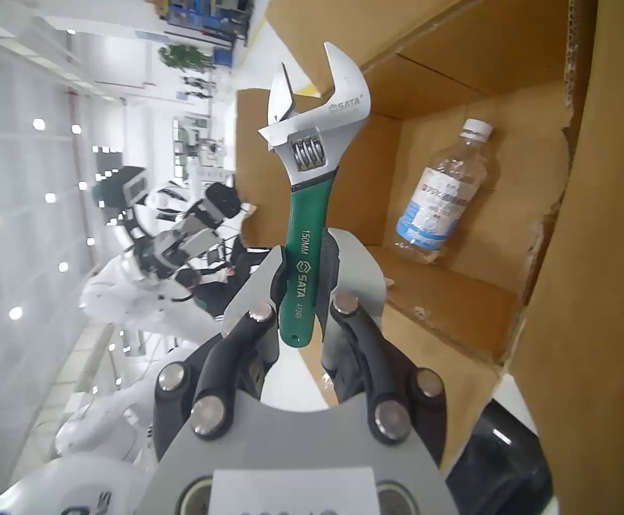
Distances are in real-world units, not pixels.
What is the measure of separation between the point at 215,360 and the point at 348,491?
0.151 feet

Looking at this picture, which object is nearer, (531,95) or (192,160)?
(531,95)

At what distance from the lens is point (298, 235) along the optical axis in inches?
4.46

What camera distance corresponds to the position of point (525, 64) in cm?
19.2

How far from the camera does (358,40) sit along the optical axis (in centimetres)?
21.9

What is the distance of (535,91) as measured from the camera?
0.23 m

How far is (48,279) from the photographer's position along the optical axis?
4.53 m

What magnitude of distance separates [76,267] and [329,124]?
780.9 cm

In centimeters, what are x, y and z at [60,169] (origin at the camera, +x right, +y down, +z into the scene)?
(-554.8, -192.9, 481.6)

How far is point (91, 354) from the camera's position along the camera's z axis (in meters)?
5.13

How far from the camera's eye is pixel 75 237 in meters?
5.39

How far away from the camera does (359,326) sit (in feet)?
0.27

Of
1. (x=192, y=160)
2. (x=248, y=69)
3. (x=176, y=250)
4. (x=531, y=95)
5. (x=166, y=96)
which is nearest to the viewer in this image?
(x=531, y=95)

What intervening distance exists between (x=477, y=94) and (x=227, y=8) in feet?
18.87

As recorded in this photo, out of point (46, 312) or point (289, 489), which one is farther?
point (46, 312)

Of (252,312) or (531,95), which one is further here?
(531,95)

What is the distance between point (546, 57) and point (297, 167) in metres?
0.25

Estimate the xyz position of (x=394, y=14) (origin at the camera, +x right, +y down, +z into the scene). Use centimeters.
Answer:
(6.5, -19.2, 17.7)

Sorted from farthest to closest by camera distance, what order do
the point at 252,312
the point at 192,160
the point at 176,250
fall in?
the point at 192,160 > the point at 176,250 > the point at 252,312

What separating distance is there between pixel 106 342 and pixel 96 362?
0.51 m

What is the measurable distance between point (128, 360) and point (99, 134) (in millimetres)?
5688

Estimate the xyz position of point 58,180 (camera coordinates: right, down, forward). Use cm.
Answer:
(-555.0, -168.0, 478.9)

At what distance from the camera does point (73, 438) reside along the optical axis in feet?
1.23
